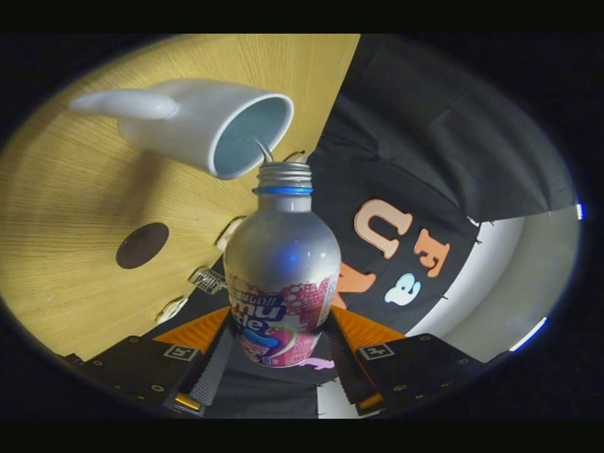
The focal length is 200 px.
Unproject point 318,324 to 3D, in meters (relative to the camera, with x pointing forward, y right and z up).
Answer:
(0.114, 0.012, -0.071)

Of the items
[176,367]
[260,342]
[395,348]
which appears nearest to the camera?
[176,367]

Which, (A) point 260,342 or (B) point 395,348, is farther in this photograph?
(A) point 260,342

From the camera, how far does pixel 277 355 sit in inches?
4.34

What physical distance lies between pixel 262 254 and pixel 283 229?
1.7 centimetres

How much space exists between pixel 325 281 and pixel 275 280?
0.027 metres

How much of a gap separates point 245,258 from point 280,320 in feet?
0.145

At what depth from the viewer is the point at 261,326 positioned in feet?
0.333

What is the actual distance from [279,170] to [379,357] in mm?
114

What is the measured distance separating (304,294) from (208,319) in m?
0.069

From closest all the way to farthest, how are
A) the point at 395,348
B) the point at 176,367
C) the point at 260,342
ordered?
the point at 176,367, the point at 395,348, the point at 260,342

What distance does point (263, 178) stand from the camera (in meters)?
0.100

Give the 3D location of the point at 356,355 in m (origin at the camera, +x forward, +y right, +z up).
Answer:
(0.074, 0.029, -0.069)

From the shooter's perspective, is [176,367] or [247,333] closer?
[176,367]

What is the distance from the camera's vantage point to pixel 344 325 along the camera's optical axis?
108mm

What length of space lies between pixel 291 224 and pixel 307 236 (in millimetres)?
10

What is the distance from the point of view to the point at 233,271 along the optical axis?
9.8 centimetres

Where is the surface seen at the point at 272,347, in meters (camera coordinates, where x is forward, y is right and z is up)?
(0.107, -0.016, -0.089)

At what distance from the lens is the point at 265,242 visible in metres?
0.093

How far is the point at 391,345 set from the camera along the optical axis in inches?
2.96

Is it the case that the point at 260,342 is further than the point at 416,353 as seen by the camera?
Yes

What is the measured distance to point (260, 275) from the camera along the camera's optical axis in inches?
3.59

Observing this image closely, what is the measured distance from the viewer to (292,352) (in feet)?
0.367
